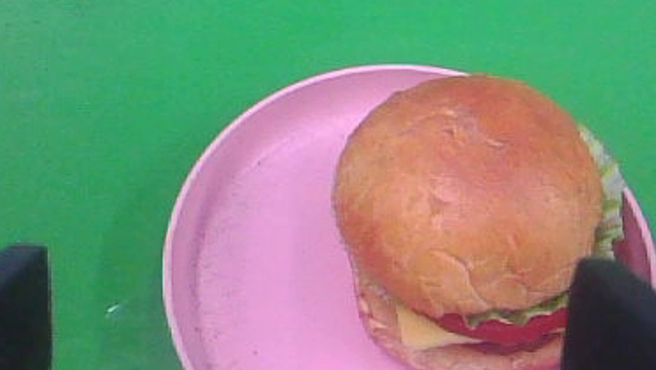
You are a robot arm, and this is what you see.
What's the lateral misalignment of the round pink speckled plate seen at (264, 312) relative to the jaws (cm)? Number only. Positive means right.
-1.8
Give me the range from the camera to the round pink speckled plate seen at (264, 312). Use cm. Number only.
38.3
